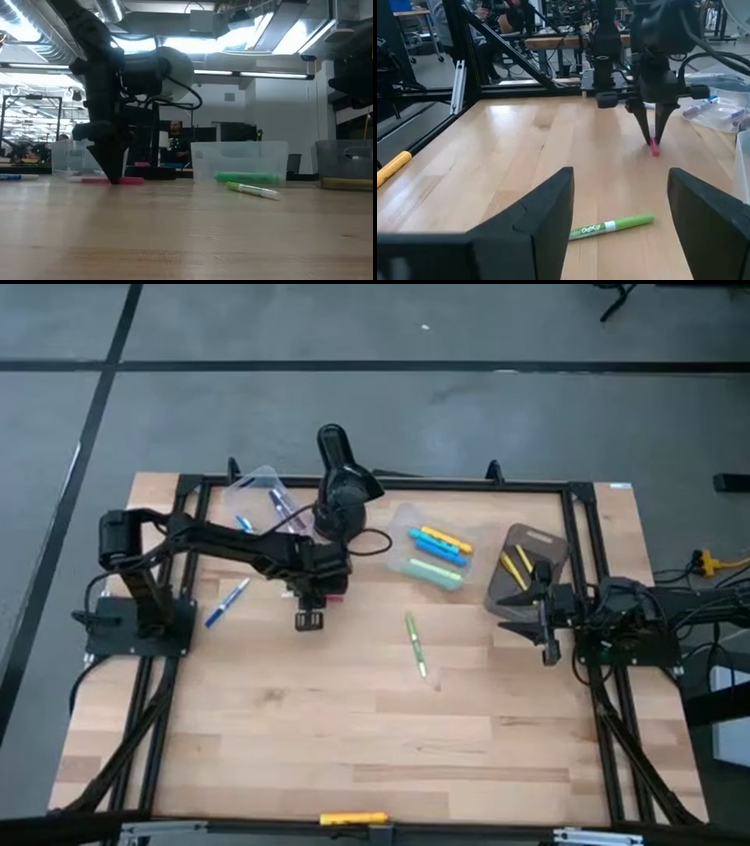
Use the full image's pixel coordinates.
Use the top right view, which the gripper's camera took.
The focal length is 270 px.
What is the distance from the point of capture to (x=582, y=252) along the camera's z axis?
0.28 meters

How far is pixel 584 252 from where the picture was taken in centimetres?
28.2

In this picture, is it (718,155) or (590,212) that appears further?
(718,155)

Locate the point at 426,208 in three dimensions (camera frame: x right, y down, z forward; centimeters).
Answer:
(-18.2, 9.2, 38.2)

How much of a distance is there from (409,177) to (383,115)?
1.397 ft

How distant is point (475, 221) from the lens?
347 mm

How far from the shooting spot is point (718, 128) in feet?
1.62

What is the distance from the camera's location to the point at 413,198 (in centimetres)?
40.8

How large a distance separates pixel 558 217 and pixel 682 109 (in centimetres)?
59.1

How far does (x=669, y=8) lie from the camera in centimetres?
31.9

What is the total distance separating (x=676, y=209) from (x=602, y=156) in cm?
36.4

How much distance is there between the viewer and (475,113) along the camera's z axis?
0.71 meters

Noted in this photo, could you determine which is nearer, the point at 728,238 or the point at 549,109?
the point at 728,238

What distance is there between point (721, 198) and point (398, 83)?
1.03m

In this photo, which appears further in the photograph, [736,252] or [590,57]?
[590,57]

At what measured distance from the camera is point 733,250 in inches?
2.33

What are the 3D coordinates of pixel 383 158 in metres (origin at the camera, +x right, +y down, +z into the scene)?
(-0.328, 0.035, 0.533)
